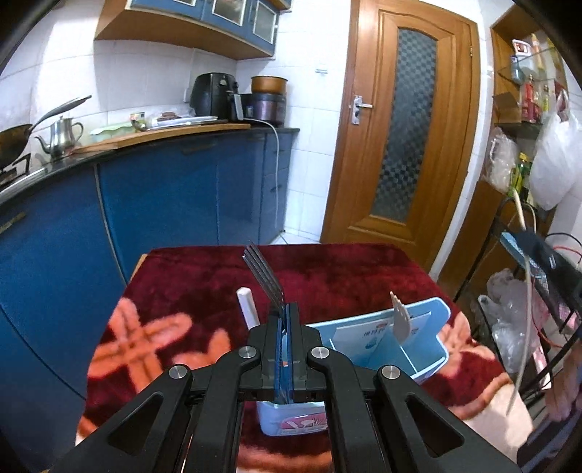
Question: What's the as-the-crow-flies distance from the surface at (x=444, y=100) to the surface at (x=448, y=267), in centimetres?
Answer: 104.8 centimetres

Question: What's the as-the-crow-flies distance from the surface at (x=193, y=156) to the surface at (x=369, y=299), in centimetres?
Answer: 66.5 centimetres

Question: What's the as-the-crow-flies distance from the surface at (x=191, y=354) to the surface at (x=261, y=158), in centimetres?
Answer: 103.7 centimetres

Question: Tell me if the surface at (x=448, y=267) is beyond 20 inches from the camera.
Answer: Yes

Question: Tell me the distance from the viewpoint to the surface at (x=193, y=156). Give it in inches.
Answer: 25.8 inches

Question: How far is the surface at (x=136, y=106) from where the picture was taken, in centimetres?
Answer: 73.6 centimetres

